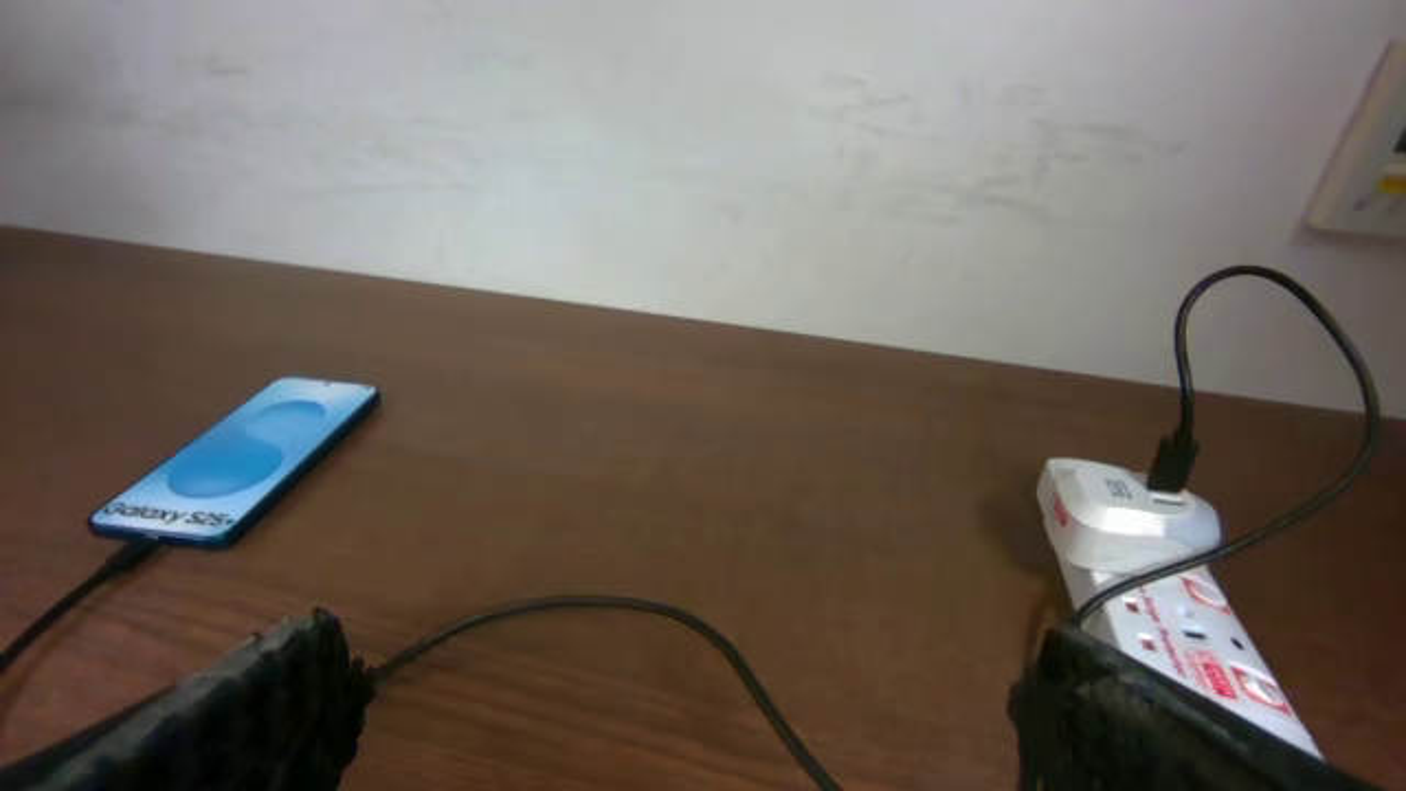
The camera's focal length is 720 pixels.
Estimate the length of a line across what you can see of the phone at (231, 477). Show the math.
True span ≈ 15.5 cm
Endpoints: (150, 538), (359, 384)
Span in the image = √((359 − 150)² + (538 − 384)²) = 260 px
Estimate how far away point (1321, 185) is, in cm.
50.1
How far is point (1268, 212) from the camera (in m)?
0.52
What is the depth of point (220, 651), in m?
0.29
